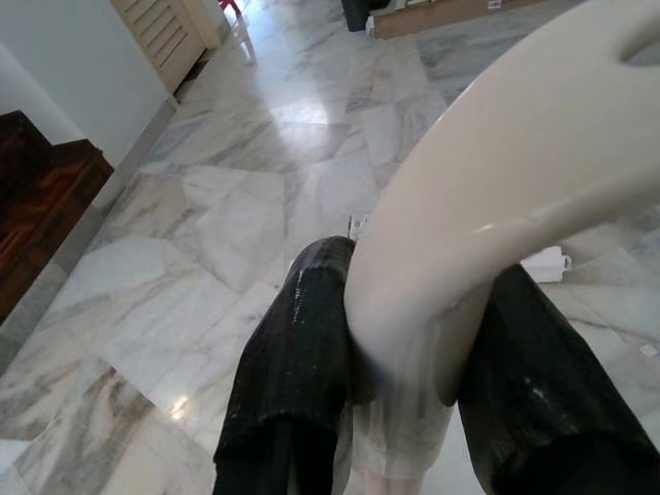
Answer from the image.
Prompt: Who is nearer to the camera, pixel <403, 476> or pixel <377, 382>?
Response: pixel <377, 382>

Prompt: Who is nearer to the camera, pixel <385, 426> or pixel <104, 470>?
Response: pixel <385, 426>

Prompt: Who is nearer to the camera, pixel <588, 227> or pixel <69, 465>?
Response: pixel <588, 227>

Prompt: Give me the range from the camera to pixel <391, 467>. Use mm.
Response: around 99 mm

